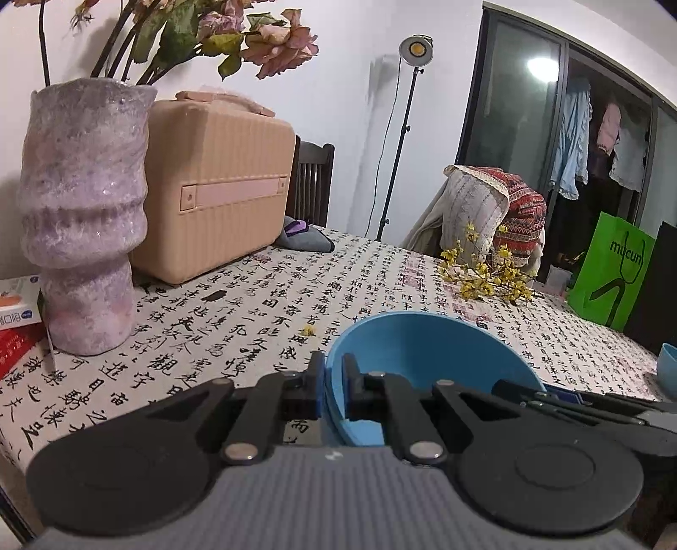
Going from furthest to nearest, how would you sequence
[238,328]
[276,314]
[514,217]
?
[514,217] → [276,314] → [238,328]

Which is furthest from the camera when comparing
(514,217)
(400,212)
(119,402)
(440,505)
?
(400,212)

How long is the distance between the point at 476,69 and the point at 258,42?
2174 mm

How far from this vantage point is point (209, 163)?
35.9 cm

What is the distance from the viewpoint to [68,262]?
18.8cm

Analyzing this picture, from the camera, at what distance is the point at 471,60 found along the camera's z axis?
161.4cm

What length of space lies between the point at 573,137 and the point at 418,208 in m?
1.795

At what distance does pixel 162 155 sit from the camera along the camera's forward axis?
30.5 centimetres

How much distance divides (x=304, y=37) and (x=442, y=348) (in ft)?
1.040

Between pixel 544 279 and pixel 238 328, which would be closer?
pixel 238 328

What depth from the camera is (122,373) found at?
0.774ft

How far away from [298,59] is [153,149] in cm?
19.2

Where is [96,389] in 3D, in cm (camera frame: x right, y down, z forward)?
(-21.0, 9.5, 20.7)

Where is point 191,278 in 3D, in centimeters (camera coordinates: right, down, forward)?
(-21.0, -0.5, 42.9)

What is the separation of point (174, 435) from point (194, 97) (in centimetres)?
39.9

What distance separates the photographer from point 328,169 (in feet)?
4.129

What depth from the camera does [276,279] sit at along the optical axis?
0.491m

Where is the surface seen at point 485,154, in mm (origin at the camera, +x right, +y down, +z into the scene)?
(1060, -899, 1926)

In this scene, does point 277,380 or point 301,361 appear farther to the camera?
point 301,361

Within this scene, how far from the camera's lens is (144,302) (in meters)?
0.347

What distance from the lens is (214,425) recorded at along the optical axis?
0.074m

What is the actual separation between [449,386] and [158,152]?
36.7 centimetres

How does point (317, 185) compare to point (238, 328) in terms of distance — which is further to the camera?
point (317, 185)
